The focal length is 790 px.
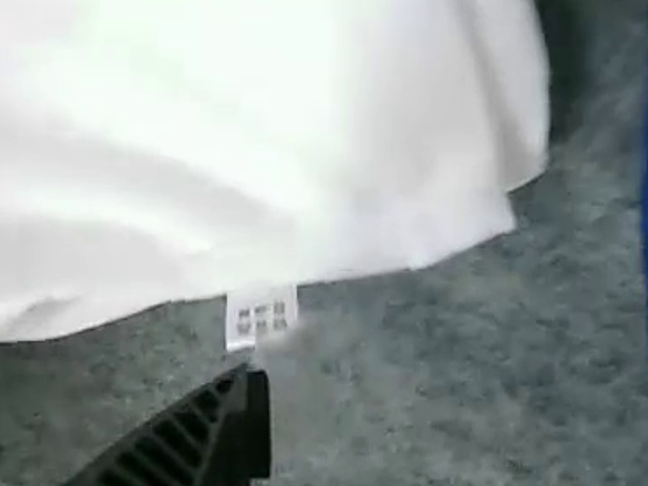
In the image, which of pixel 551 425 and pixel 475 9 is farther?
pixel 551 425

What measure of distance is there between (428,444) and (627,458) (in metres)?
0.05

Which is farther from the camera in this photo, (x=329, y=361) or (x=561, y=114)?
(x=329, y=361)

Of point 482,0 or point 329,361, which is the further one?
point 329,361

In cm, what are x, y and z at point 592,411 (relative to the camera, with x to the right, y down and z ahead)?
(6.3, 4.0, 18.5)

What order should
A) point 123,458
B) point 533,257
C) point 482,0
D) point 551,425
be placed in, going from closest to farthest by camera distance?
1. point 123,458
2. point 482,0
3. point 533,257
4. point 551,425

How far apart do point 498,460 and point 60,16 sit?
14.0 cm

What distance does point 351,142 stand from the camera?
151 mm

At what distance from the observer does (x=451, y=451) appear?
0.635ft

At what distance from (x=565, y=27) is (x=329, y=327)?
3.03 inches

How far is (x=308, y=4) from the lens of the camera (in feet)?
0.46

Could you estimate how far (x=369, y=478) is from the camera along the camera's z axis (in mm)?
200

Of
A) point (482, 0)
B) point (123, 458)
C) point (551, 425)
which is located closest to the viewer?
point (123, 458)

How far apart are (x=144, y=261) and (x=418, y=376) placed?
0.07 m

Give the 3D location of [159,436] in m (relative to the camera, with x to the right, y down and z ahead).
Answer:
(-0.024, 0.028, 0.113)

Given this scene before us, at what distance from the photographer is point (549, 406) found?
185 millimetres

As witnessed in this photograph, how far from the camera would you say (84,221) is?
0.535 feet

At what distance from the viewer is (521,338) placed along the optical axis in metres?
0.17

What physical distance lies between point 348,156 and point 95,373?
0.08m

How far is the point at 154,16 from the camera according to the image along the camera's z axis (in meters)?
0.14

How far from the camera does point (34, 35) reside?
0.473ft

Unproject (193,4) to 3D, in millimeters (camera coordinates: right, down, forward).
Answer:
(-23, -41, 140)

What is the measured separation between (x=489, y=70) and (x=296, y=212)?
0.04 metres
